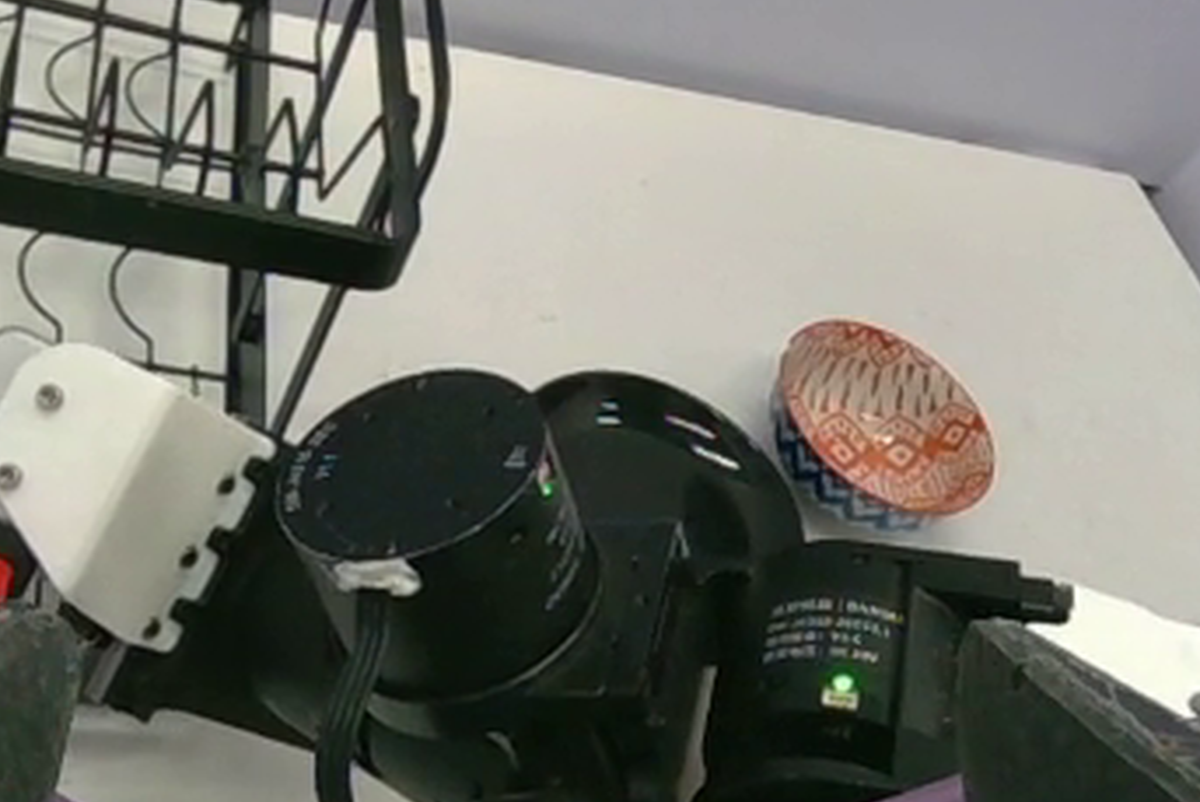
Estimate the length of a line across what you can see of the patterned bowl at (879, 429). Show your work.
Physical size ≈ 11.4 cm
Edges: (779, 380), (988, 485)
Size in the image = √((988 - 779)² + (485 - 380)²) = 234 px
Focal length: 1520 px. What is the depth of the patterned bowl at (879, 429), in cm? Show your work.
Depth = focal length · physical size / size in the image = 1520 · 11.4 / 234 = 74.1 cm
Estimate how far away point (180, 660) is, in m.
0.381
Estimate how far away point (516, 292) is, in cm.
75.4
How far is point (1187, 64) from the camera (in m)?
1.029
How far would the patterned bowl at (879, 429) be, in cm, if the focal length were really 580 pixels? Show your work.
Depth = focal length · physical size / size in the image = 580 · 11.4 / 234 = 28.3 cm
